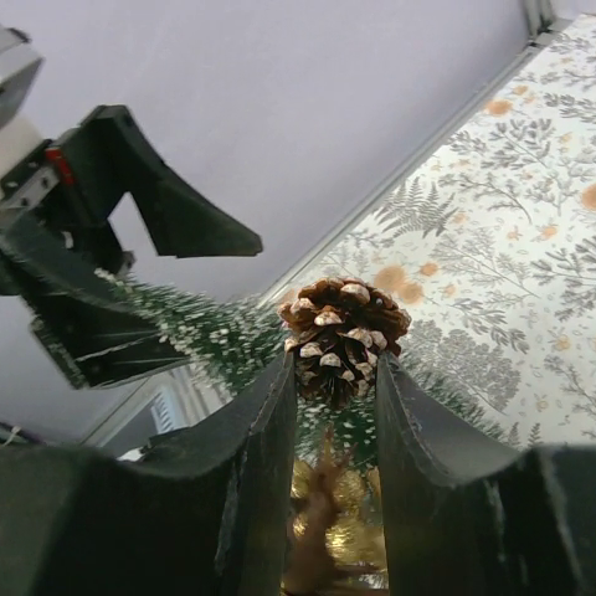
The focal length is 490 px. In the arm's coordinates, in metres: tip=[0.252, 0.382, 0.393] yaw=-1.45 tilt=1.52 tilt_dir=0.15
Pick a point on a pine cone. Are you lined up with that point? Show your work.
Pine cone: at (343, 322)
Where the gripper would land if lowered vertically: (333, 366)
Error right in the picture: about 0.005 m
Error up in the picture: about 0.014 m
Picture right, in the arm's axes = (cos(yaw), sin(yaw)) = (cos(-1.45), sin(-1.45)) = (0.121, -0.993)
Picture up, in the arm's axes = (-sin(yaw), cos(yaw)) = (0.993, 0.121)
Move = error right * picture right + error up * picture up = 0.005 * (0.121, -0.993) + 0.014 * (0.993, 0.121) = (0.015, -0.003) m
New position = tip + move = (0.252, 0.382) + (0.015, -0.003) = (0.267, 0.379) m
Length of the move = sqrt(0.015^2 + (-0.003)^2) = 0.015 m
Lined up (within 0.02 m)? 0.015 < 0.02, so yes
